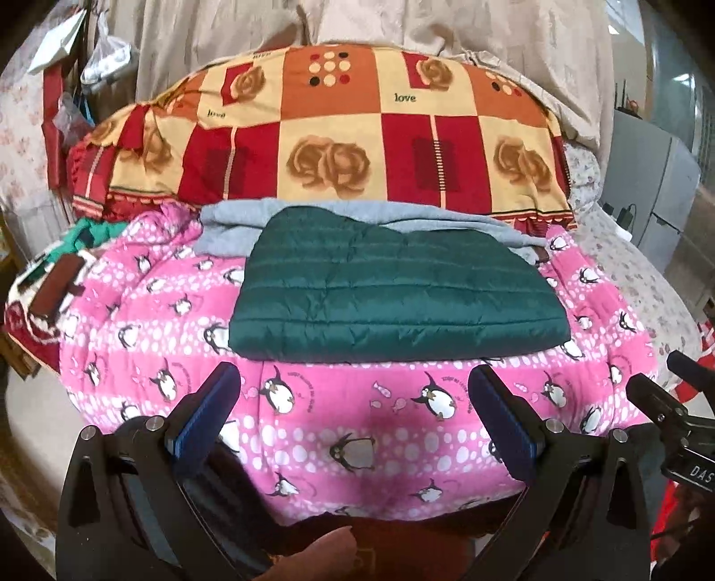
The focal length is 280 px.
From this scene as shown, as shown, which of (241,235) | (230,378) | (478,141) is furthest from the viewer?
(478,141)

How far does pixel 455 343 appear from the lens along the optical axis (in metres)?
0.298

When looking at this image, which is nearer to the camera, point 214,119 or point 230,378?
point 230,378

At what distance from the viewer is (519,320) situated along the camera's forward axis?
0.994 feet

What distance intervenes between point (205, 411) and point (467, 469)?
307 millimetres

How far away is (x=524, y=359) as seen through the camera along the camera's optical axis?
1.056ft

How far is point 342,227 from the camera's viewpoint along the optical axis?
40.9 cm

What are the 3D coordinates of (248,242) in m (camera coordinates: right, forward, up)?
(-0.205, 0.497, 0.099)

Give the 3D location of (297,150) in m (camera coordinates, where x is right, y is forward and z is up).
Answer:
(-0.137, 0.583, 0.340)

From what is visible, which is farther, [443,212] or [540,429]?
[443,212]

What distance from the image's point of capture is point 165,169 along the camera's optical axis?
0.466 meters

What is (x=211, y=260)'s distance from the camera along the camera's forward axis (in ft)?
1.593

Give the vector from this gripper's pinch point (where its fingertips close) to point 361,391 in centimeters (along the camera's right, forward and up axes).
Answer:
(0.8, 16.1, -7.3)

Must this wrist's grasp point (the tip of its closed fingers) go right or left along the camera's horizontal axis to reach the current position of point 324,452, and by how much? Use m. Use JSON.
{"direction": "left", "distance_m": 0.033}

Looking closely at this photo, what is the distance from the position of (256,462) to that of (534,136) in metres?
0.929

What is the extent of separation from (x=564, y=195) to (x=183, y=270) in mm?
912

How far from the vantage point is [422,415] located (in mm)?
276

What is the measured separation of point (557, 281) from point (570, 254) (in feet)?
0.252

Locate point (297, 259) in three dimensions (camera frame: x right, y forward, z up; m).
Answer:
(-0.073, 0.342, 0.044)

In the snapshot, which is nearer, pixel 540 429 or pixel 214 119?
pixel 540 429

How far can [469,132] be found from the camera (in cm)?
57.2

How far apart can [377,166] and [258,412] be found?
55.7 centimetres

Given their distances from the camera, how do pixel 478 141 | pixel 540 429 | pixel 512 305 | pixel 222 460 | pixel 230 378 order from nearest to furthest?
pixel 540 429
pixel 230 378
pixel 222 460
pixel 512 305
pixel 478 141

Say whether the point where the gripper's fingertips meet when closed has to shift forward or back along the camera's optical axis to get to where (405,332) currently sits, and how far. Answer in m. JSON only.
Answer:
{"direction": "forward", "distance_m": 0.158}

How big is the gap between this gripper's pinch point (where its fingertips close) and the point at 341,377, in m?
0.181

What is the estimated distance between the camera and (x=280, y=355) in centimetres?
28.9

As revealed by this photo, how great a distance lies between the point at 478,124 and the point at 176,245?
800 mm
